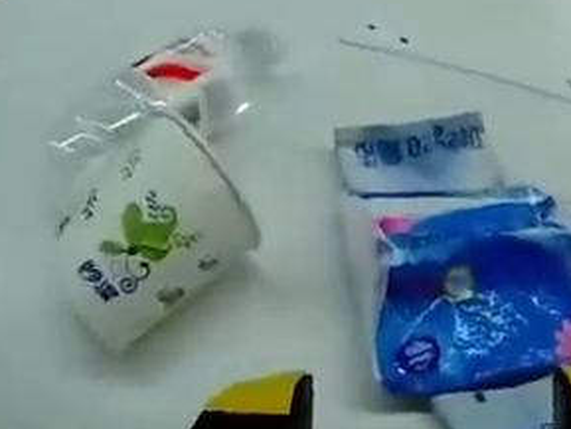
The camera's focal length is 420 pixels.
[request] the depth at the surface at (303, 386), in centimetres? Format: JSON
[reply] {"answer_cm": 11}
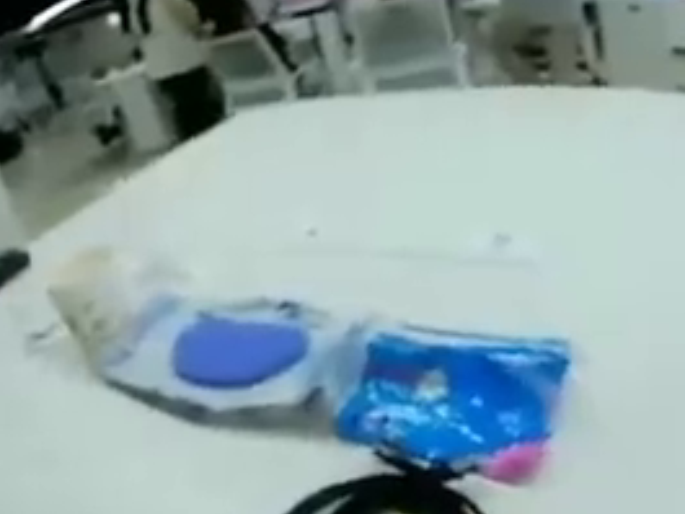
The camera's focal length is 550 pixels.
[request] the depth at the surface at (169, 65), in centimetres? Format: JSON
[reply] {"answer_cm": 323}
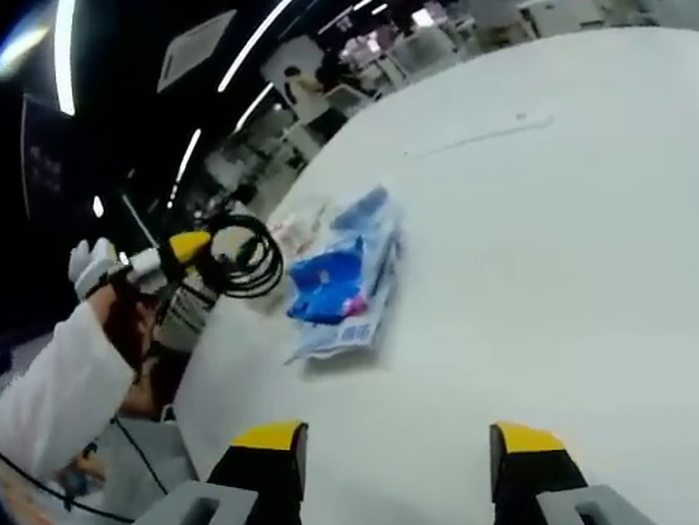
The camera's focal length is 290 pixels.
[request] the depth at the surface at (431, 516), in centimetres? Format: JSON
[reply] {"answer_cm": 11}
